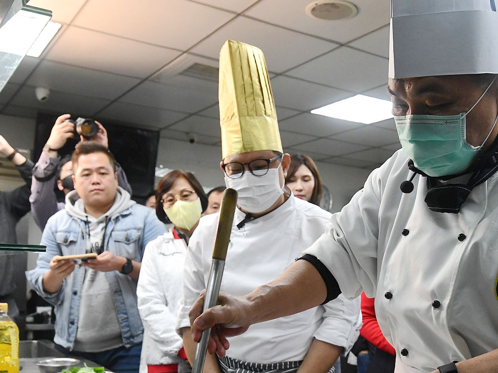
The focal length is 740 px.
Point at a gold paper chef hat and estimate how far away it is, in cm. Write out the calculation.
Position in the image: (246, 101)
Endpoints: (237, 41), (253, 150)
Size in pixels = √((253 − 237)² + (150 − 41)²) = 110 px
Real size ≈ 28.4 cm
Depth = focal length × real size / size in pixels = 740 × 28.4 / 110 = 191.1 cm
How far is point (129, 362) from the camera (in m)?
2.576
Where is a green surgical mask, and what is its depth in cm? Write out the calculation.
Position in the image: (439, 141)
Endpoints: (402, 146), (491, 133)
Size in pixels = √((491 − 402)² + (146 − 133)²) = 90 px
Real size ≈ 14.5 cm
Depth = focal length × real size / size in pixels = 740 × 14.5 / 90 = 119.2 cm
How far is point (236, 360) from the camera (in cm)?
181.4
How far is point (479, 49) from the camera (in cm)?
118.1
